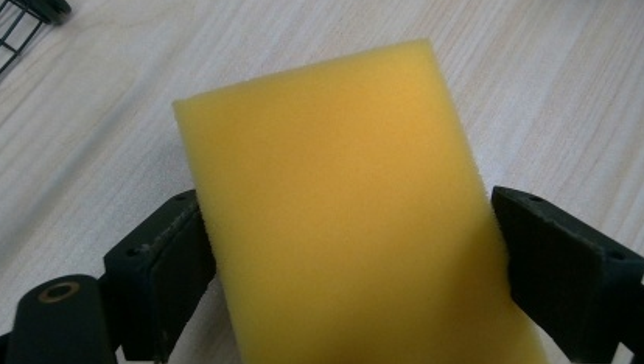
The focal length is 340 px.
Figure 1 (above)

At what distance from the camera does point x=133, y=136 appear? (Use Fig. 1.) 11.0cm.
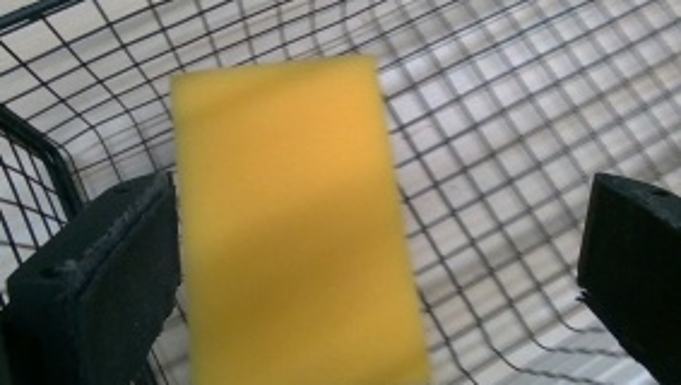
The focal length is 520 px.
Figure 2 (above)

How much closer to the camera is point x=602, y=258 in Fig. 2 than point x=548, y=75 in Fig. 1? 3.8cm.
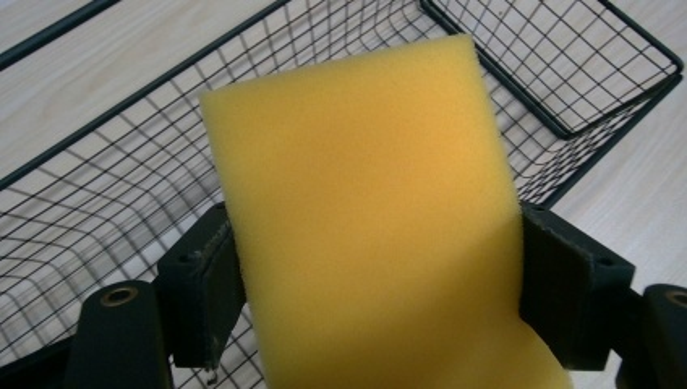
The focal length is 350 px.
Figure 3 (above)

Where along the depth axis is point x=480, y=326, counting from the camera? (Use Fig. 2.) 19.1cm.
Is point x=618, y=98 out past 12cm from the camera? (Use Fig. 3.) Yep.
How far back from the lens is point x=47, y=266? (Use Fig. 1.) 10.1cm.
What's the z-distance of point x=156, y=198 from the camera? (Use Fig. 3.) 21.5cm.
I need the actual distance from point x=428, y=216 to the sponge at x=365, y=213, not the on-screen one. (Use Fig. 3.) 1.4cm.
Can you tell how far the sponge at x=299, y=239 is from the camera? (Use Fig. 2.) 15.9cm.
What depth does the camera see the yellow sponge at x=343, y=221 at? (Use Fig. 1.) 7.8cm.
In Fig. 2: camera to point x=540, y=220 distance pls 20.1cm.
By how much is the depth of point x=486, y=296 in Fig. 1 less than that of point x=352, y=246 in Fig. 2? 7.8cm.
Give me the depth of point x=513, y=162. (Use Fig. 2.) 20.6cm.
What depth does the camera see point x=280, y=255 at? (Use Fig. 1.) 7.6cm.
